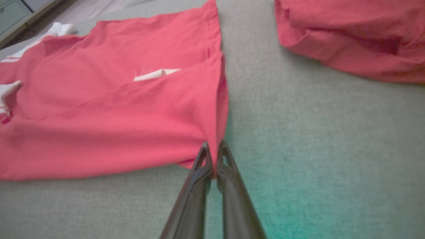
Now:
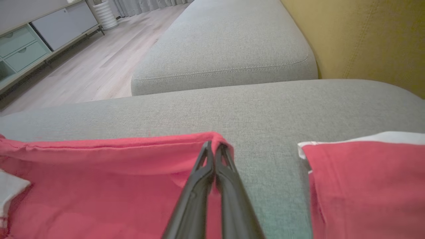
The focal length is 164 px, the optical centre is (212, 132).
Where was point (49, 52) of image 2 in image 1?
[30, 14]
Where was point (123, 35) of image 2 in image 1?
out of view
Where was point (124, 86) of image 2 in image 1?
hidden
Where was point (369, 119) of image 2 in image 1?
out of view
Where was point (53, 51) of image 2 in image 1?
[34, 12]
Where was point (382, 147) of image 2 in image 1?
out of view
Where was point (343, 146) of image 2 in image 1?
out of view
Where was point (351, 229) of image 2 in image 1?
out of view
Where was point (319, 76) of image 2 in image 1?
out of view
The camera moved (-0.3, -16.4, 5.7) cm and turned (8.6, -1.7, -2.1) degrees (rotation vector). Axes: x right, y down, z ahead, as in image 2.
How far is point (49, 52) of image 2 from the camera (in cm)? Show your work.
Match in image 1: (30, 14)
Lens distortion: too large to triangulate
Depth by eye ≈ 171.9 cm
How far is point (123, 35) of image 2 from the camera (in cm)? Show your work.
Match in image 1: out of view, so can't triangulate
Depth by eye ≈ 217.9 cm
